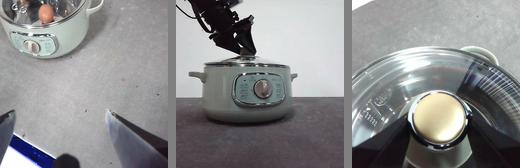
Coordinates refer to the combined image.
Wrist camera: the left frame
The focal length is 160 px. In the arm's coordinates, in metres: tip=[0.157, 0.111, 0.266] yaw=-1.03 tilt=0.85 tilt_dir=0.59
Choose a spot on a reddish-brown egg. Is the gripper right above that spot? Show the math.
Reddish-brown egg: pixel (46, 13)
Going straight down, the gripper lands at: (69, 146)
Gap right in the image ≈ -0.058 m
Gap up in the image ≈ 0.324 m
Image right, in the arm's axes = (cos(yaw), sin(yaw)) = (cos(-1.03), sin(-1.03)) = (0.515, -0.857)
Image up, in the arm's axes = (-sin(yaw), cos(yaw)) = (0.857, 0.515)
Move = gap right * image right + gap up * image up = -0.058 * (0.515, -0.857) + 0.324 * (0.857, 0.515) = (0.248, 0.217) m
Target = tip + move = (0.157, 0.111) + (0.248, 0.217) = (0.405, 0.328) m
Length of the move = sqrt(0.248^2 + 0.217^2) = 0.330 m
Lined up (within 0.02 m)? 0.330 >= 0.02, so no
